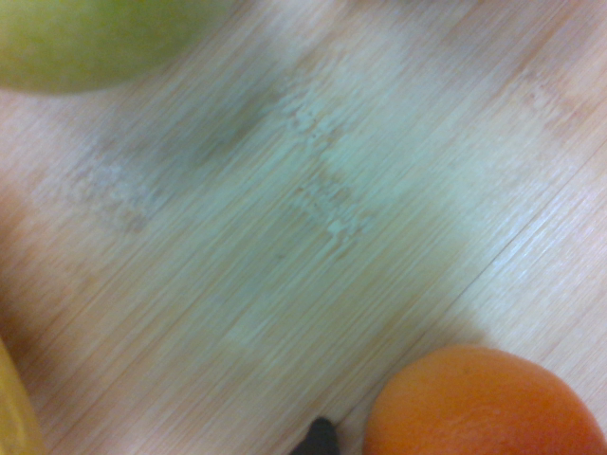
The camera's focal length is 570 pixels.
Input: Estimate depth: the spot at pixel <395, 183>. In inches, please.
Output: 6.1 in
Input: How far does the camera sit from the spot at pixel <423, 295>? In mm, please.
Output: 160 mm
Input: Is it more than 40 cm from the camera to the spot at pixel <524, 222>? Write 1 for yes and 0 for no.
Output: 0
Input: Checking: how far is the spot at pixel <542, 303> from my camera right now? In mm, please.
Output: 166 mm
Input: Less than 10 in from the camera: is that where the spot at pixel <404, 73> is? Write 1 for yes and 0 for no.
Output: 1
